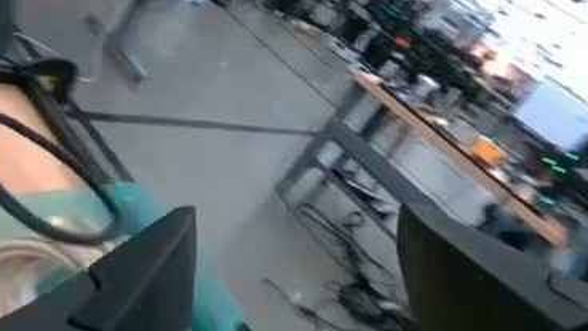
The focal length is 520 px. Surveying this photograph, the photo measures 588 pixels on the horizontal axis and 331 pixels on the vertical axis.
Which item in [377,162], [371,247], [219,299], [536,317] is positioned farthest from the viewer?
[371,247]

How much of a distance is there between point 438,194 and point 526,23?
2.04 m

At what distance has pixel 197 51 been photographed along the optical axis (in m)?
4.23

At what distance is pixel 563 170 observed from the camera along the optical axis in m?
2.83

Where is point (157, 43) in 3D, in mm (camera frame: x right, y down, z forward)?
(-1042, -923, 3814)

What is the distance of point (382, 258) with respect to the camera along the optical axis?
10.521 feet

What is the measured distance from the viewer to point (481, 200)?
9.748ft

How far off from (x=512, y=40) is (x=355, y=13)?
4.792 feet

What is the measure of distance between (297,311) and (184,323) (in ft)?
7.55

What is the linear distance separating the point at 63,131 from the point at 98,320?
0.63 meters

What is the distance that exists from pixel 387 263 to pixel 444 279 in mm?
3190

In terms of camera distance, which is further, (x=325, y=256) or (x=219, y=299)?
(x=325, y=256)

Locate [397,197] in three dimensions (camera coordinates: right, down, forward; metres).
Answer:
(0.537, 0.166, 2.821)

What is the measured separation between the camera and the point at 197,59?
409.1cm

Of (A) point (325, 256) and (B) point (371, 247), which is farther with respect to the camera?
(B) point (371, 247)

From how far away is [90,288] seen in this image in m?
0.07

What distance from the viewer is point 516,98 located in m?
4.00

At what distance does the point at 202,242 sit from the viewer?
225.9cm

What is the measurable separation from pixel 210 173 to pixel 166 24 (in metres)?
2.08

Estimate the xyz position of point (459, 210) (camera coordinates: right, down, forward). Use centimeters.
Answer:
(89.6, 24.1, 294.5)

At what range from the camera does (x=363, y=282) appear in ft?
9.29

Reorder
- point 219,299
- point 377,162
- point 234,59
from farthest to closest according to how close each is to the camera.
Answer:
point 234,59 > point 377,162 > point 219,299

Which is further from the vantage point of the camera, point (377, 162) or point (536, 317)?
point (377, 162)
